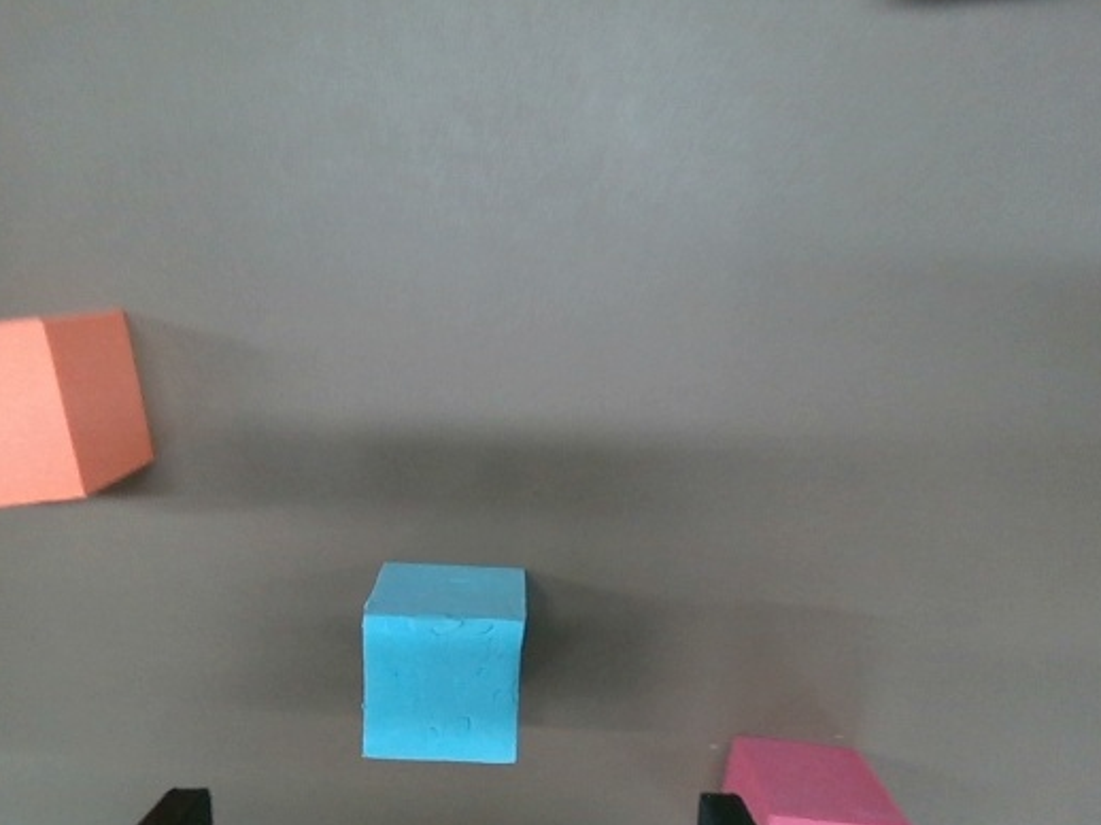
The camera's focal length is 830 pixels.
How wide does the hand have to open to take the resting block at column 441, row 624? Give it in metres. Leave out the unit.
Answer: 0.057
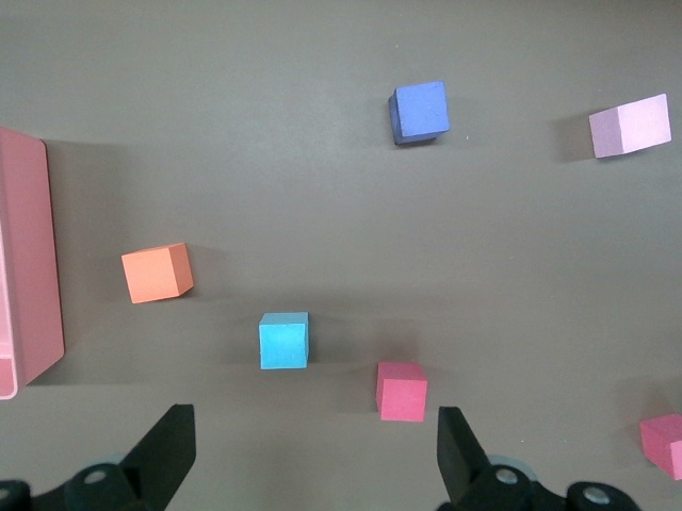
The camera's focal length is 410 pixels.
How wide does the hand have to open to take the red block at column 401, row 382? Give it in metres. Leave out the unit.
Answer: 0.063
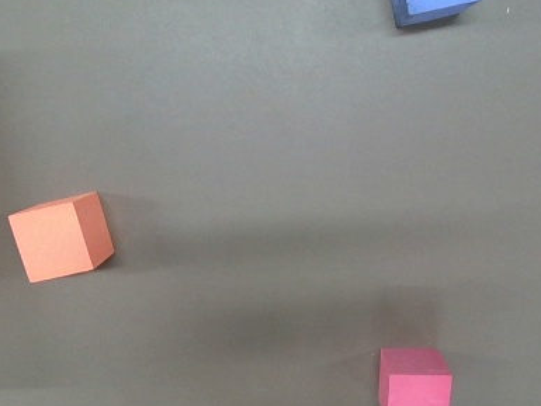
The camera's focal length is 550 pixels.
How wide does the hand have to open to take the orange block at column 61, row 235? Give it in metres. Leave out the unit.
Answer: 0.076
